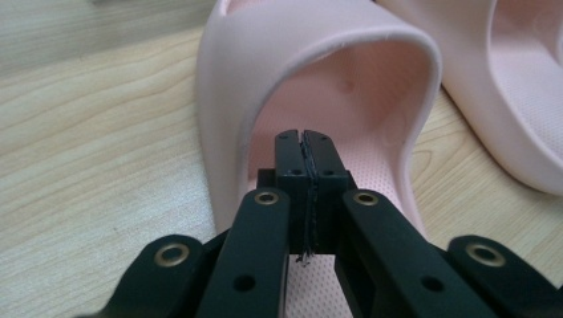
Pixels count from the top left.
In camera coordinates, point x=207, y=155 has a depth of 148 mm.
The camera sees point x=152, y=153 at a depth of 151 mm.
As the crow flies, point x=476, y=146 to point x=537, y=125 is 34 mm.
